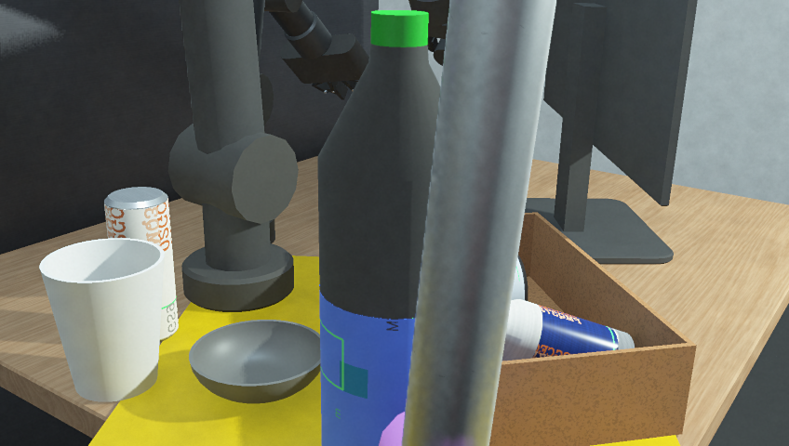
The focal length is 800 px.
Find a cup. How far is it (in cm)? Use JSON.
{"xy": [108, 314], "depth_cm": 59.7}
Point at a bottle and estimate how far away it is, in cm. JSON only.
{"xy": [375, 231], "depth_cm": 41.6}
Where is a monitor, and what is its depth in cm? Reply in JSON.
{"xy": [616, 116], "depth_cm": 87.6}
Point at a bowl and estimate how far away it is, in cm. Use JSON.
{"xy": [257, 360], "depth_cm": 68.6}
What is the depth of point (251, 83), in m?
0.741
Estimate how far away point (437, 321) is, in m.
0.348
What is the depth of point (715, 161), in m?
3.412
